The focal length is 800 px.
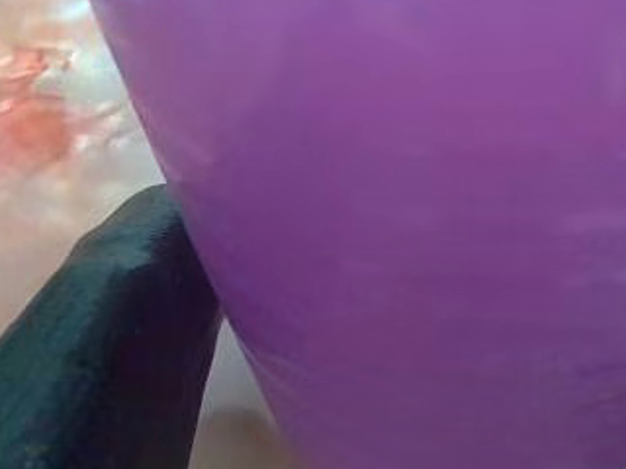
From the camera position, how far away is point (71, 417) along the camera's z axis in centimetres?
6.4

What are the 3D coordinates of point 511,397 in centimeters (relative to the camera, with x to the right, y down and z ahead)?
(1.8, 1.4, 7.0)

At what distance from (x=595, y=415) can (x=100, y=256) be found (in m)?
0.049

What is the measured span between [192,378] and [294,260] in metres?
0.022

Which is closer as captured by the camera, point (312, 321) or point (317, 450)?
point (312, 321)

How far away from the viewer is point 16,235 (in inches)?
6.03

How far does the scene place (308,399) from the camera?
0.085 metres

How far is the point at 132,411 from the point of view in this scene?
0.229ft

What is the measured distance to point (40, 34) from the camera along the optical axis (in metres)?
0.212

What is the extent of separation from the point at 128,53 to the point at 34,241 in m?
0.091

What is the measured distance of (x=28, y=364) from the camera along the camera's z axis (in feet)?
0.218

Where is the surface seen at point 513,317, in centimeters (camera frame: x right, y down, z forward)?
(1.6, 0.6, 6.1)

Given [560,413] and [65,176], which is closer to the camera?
[560,413]

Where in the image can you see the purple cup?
(509, 114)

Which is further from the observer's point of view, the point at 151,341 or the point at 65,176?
the point at 65,176

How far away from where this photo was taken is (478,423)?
0.242ft

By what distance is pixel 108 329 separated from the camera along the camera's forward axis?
70 mm

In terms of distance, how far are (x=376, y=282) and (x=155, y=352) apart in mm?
23
